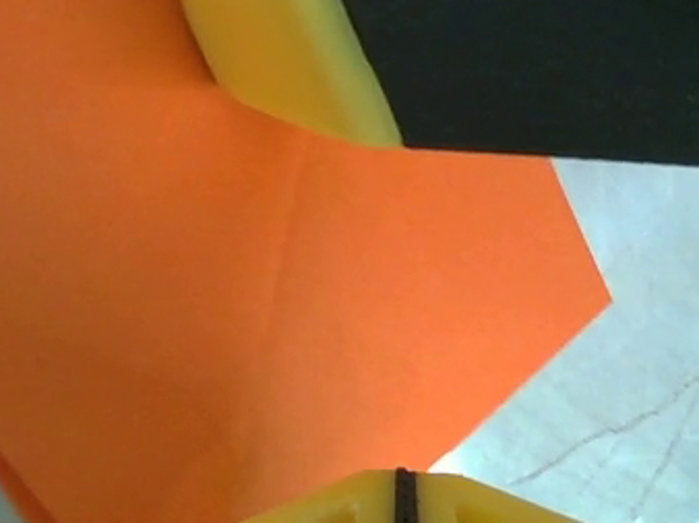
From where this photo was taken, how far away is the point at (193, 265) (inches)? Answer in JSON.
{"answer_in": 4.2}
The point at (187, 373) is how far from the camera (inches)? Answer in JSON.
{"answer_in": 4.2}
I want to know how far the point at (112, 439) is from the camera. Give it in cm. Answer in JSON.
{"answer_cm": 10.2}
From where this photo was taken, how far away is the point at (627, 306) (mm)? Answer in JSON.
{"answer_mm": 147}
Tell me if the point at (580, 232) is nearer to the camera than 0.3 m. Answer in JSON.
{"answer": true}
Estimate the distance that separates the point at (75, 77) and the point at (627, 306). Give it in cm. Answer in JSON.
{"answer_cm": 10.2}
